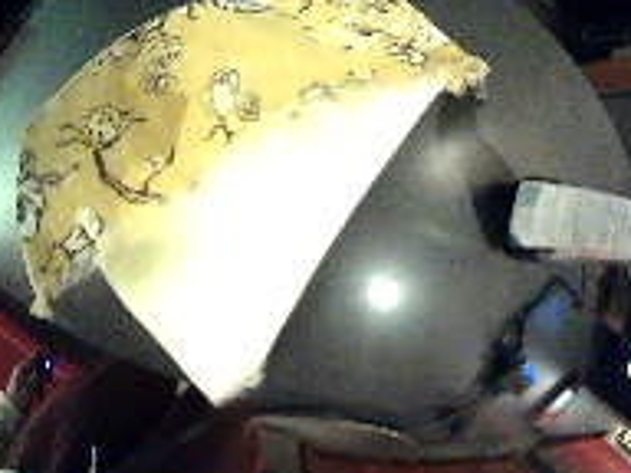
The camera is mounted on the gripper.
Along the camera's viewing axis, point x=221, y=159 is 0.183 meters out.
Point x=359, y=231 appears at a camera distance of 0.221 meters.
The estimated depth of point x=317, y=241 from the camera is 0.201 meters.
